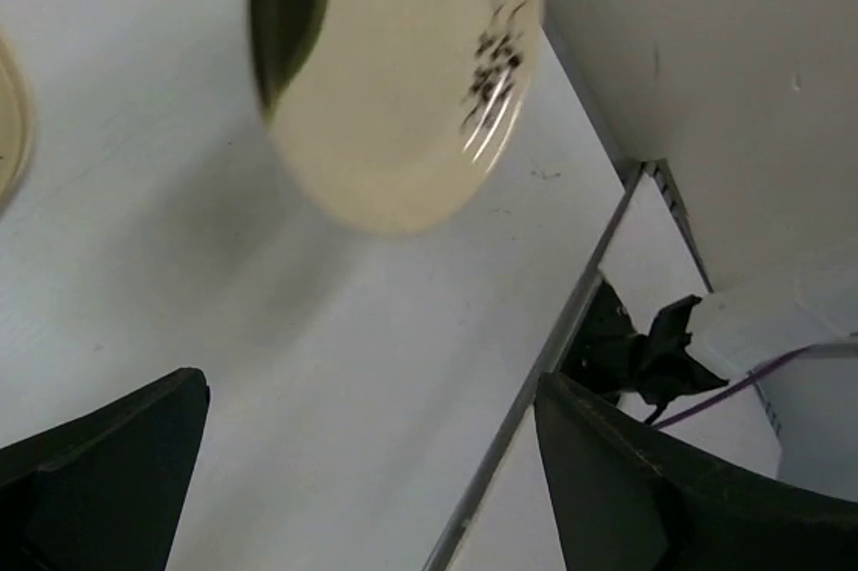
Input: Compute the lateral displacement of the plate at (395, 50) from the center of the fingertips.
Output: Right: 0.007 m
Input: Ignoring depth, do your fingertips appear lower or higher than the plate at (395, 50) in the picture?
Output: Lower
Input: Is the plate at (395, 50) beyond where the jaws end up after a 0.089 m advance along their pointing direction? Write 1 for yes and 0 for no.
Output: 1
